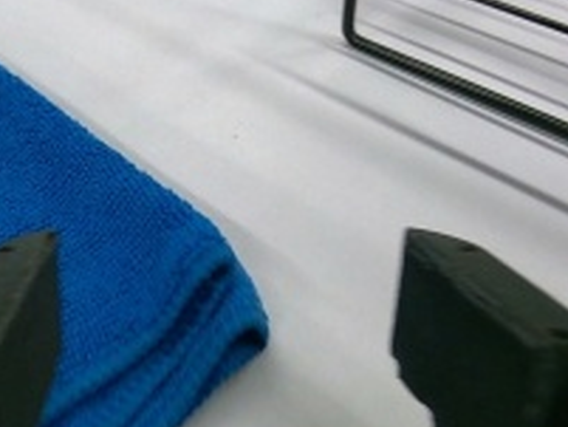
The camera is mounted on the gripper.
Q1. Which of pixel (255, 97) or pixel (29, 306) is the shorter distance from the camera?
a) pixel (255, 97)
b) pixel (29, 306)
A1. b

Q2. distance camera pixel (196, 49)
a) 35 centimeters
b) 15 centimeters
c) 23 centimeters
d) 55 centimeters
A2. c

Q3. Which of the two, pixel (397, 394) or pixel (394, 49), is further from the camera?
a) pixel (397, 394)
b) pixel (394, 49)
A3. b

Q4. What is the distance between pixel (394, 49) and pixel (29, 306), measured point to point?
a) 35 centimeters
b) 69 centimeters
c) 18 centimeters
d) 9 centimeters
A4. c

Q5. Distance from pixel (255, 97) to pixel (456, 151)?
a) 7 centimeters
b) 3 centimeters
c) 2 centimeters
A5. a

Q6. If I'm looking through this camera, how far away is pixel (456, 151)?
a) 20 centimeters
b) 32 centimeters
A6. a

